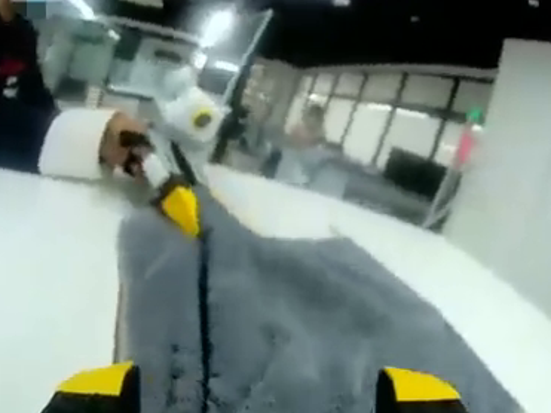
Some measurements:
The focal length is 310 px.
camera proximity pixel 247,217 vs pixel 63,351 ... pixel 63,351
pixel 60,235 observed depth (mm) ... 229
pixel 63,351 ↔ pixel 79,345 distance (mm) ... 11
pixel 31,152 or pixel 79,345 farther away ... pixel 31,152
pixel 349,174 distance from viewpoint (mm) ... 2404
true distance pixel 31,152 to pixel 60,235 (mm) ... 185
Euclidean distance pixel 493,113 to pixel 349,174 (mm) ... 1499
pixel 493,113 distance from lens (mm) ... 2226
